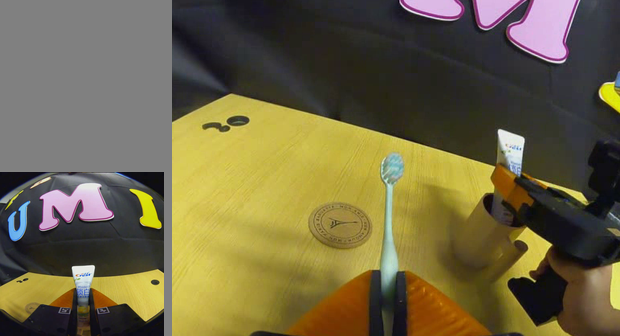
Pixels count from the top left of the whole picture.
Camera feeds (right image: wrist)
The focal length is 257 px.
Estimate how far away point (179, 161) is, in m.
0.339
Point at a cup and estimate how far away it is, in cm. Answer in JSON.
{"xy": [475, 239], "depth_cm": 31.8}
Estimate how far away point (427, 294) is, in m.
0.111
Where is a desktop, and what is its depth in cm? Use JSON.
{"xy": [200, 214], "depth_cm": 27.6}
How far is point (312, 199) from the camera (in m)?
0.374
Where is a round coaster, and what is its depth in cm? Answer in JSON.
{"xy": [341, 225], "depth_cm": 34.5}
